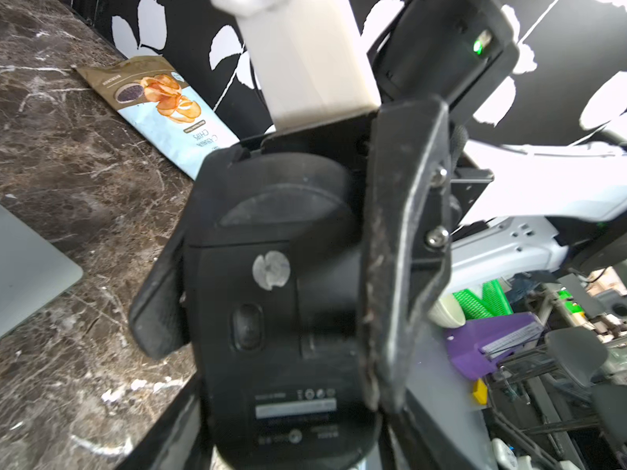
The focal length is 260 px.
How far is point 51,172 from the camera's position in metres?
0.299

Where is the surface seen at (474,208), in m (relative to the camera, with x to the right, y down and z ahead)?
(0.137, -0.021, 0.237)

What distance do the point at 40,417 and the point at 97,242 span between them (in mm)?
164

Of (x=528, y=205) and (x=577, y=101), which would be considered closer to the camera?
(x=528, y=205)

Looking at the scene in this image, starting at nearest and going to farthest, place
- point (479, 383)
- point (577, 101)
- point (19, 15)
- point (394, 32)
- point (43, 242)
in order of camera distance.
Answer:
point (394, 32) < point (43, 242) < point (19, 15) < point (577, 101) < point (479, 383)

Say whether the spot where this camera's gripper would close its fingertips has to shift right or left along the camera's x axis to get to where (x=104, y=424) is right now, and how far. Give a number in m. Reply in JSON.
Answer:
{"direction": "left", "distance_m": 0.177}

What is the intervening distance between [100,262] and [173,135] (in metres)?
0.254

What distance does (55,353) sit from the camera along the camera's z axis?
0.223 metres

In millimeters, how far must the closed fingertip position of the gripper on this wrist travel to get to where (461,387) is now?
729

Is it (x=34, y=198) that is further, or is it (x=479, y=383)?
(x=479, y=383)

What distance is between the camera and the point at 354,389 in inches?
2.96

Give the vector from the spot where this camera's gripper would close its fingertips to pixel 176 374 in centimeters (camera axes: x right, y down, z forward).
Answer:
(-14.2, 9.3, 18.2)

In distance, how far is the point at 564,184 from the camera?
0.239 metres

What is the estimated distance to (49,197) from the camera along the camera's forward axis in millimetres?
283

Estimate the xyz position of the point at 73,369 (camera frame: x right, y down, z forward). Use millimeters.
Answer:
(-217, 114, 226)

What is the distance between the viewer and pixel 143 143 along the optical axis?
0.420m

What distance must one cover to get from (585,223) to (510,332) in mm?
456

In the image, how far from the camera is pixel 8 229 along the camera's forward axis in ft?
0.785

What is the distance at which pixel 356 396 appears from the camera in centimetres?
7.5

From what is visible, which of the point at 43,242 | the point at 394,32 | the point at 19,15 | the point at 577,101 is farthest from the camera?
the point at 577,101

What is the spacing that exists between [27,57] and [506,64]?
1.960 feet

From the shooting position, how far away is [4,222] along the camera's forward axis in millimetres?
239

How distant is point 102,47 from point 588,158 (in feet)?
2.448

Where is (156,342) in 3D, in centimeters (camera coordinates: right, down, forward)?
(-4.8, 3.1, 7.8)

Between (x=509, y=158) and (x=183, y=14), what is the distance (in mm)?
652

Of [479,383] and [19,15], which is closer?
[19,15]

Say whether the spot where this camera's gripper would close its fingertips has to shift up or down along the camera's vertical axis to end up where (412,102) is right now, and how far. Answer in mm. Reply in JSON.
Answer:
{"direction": "up", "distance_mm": 84}
